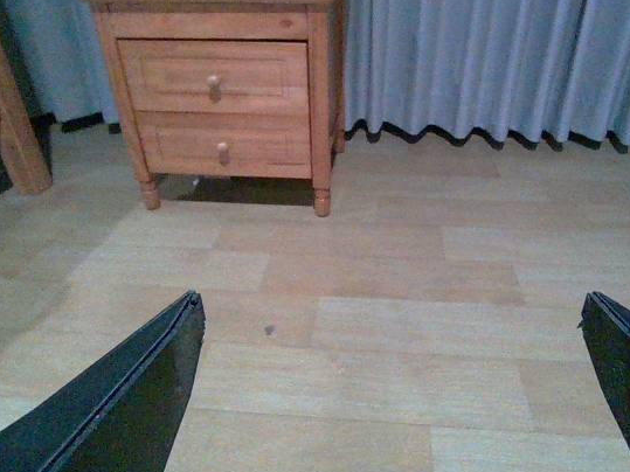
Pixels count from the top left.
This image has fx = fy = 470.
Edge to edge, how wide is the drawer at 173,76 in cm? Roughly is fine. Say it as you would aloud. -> Fourteen centimetres.
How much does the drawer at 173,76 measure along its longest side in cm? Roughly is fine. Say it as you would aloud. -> Thirty-six centimetres.
